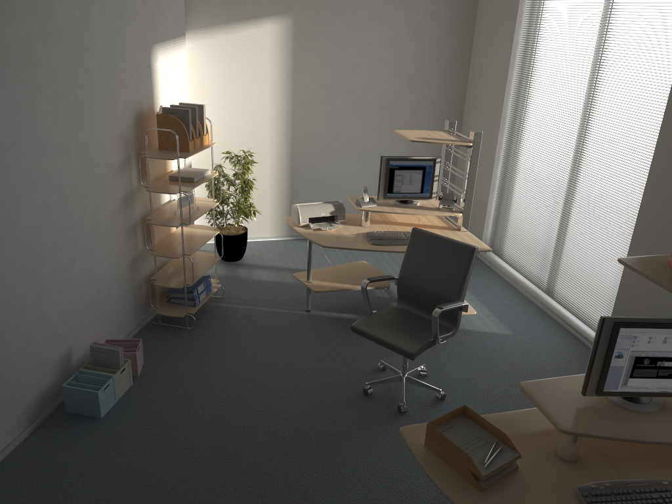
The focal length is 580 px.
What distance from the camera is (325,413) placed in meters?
3.73

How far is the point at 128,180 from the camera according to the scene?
4.19 metres

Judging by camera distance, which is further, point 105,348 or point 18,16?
point 105,348

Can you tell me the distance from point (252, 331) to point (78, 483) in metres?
1.80

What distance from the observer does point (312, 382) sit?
4.04m

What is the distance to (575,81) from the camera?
195 inches

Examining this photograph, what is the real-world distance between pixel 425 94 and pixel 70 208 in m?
4.04

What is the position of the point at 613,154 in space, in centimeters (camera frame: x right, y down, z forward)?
(210, -74, 440)

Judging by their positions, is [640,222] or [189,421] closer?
[189,421]

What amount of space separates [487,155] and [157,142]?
3.34 m

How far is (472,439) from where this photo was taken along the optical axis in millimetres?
2365

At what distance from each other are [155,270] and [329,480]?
2169 millimetres

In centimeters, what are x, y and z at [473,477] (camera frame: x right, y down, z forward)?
(52, 86, 222)

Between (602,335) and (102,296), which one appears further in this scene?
(102,296)

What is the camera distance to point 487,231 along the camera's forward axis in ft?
20.4

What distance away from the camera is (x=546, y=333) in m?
4.84

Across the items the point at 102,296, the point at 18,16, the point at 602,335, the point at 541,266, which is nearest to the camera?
the point at 602,335

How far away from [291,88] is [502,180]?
92.0 inches

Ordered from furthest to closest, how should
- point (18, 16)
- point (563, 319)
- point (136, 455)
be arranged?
point (563, 319), point (136, 455), point (18, 16)

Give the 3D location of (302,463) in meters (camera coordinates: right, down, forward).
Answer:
(-0.19, 1.20, 3.31)

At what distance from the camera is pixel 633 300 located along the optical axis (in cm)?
419

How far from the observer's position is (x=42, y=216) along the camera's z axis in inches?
131

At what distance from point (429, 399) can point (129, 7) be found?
3.33 meters
